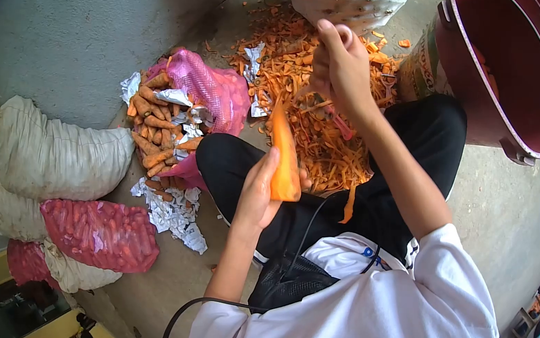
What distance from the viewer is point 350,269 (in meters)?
0.320

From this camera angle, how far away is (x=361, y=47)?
21.0cm

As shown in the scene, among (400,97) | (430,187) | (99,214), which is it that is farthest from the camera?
(99,214)

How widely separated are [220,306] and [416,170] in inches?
14.42

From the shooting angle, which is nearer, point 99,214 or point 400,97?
point 400,97

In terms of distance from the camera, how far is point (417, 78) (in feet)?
1.477

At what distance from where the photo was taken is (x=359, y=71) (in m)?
0.208

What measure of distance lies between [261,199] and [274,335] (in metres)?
0.199

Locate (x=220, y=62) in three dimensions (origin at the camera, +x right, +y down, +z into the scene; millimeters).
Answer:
(-217, -469, 839)

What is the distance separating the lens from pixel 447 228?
20.6 cm

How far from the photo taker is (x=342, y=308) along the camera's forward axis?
222 millimetres

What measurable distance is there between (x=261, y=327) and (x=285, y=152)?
0.863 feet

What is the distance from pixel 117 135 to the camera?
887 mm

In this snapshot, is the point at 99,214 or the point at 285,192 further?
the point at 99,214

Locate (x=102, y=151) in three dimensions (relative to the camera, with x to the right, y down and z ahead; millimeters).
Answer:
(-791, -88, 773)

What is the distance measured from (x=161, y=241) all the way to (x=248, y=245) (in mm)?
970

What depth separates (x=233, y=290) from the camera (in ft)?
1.059

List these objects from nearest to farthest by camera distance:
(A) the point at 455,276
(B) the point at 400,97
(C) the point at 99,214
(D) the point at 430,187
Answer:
(A) the point at 455,276
(D) the point at 430,187
(B) the point at 400,97
(C) the point at 99,214

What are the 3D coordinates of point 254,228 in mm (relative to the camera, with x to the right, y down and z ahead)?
(-23, 88, 304)

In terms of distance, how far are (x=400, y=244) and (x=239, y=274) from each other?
296 millimetres

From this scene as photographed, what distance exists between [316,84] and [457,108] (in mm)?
271

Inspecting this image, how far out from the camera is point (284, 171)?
29.5cm
